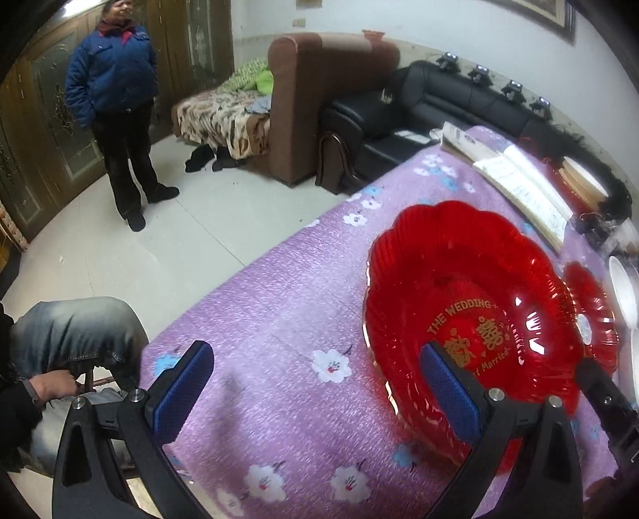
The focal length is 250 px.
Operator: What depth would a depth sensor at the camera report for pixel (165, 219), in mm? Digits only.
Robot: 1280
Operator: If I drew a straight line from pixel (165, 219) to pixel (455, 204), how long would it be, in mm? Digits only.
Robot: 1540
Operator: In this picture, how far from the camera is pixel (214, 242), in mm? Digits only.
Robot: 1188
